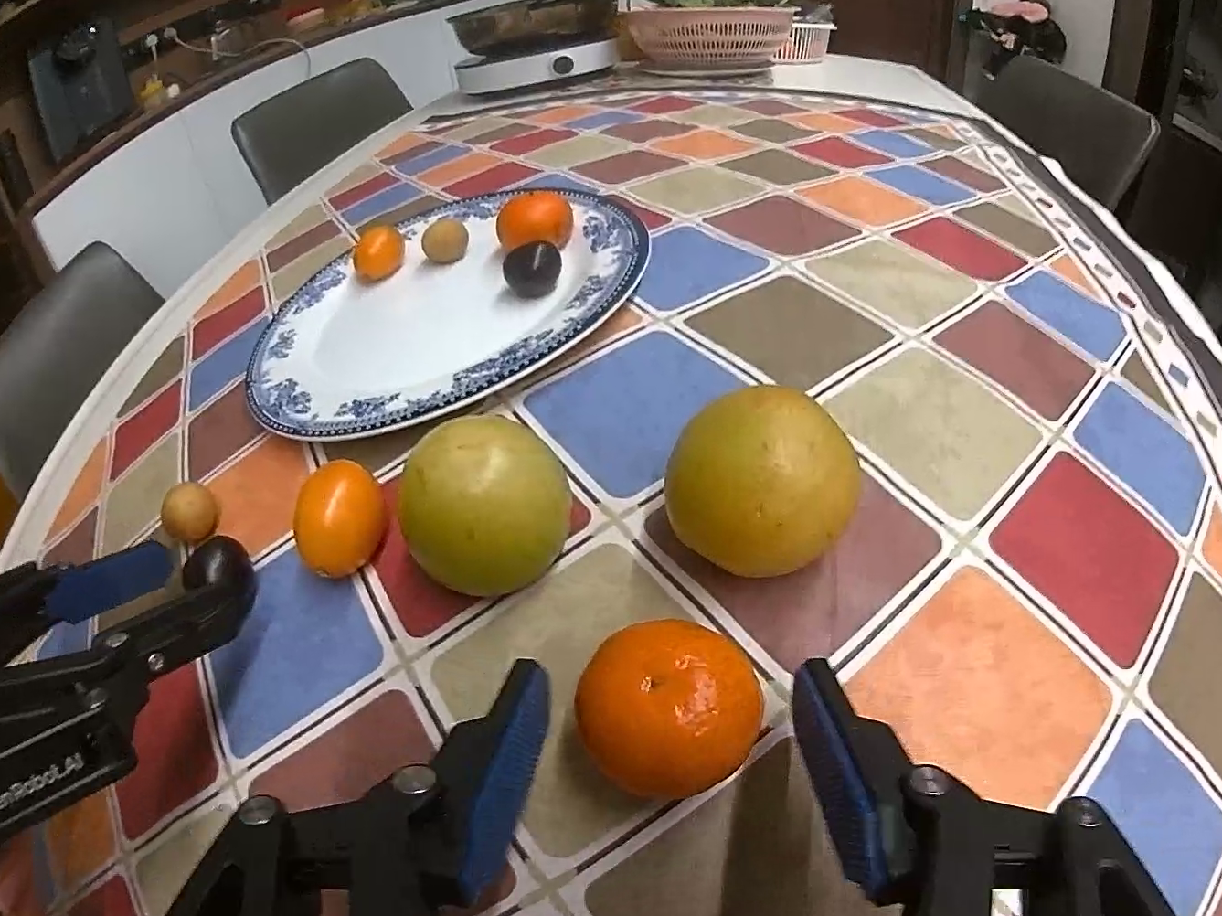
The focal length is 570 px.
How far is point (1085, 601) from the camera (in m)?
0.143
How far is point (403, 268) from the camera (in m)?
0.282
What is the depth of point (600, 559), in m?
0.163
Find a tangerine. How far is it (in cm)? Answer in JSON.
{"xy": [669, 705], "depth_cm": 10.5}
